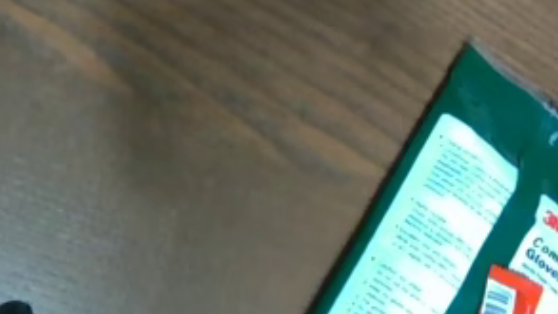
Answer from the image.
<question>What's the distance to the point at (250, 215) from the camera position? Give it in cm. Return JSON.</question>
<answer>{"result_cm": 28.2}</answer>
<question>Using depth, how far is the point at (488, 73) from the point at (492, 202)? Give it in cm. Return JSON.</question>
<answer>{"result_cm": 6.7}</answer>
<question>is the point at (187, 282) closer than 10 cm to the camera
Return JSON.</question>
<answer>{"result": false}</answer>
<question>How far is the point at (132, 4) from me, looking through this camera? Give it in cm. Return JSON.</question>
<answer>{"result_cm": 27.2}</answer>
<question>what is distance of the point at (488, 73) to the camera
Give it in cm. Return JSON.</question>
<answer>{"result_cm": 31.4}</answer>
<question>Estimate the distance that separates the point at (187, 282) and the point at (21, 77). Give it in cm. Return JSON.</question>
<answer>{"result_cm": 11.0}</answer>
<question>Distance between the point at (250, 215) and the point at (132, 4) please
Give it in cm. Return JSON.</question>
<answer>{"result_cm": 10.7}</answer>
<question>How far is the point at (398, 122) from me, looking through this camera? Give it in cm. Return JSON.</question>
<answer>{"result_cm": 30.6}</answer>
